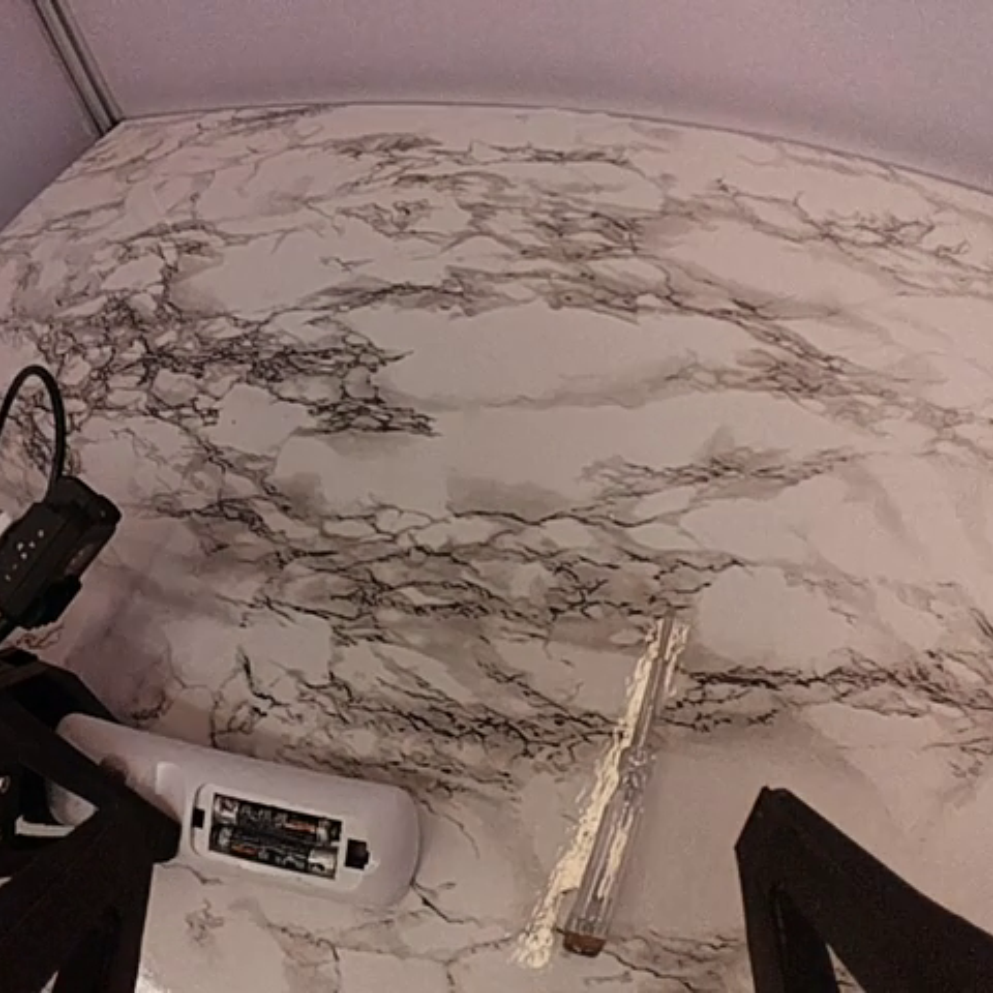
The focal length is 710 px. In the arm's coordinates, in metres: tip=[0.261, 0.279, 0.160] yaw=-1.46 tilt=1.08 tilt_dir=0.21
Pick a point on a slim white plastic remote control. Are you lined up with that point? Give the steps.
Slim white plastic remote control: pixel (334, 836)
Where the gripper would land if it went straight down: (524, 893)
Gap right in the image ~ -0.060 m
Gap up in the image ~ 0.020 m
Image right, in the arm's axes = (cos(yaw), sin(yaw)) = (cos(-1.46), sin(-1.46)) = (0.111, -0.994)
Image up, in the arm's axes = (-sin(yaw), cos(yaw)) = (0.994, 0.111)
Move = gap right * image right + gap up * image up = -0.060 * (0.111, -0.994) + 0.020 * (0.994, 0.111) = (0.013, 0.062) m
Target = tip + move = (0.261, 0.279) + (0.013, 0.062) = (0.274, 0.341) m
Distance to move = sqrt(0.013**2 + 0.062**2) = 0.063 m
Lined up (within 0.02 m)? 0.063 >= 0.02, so no
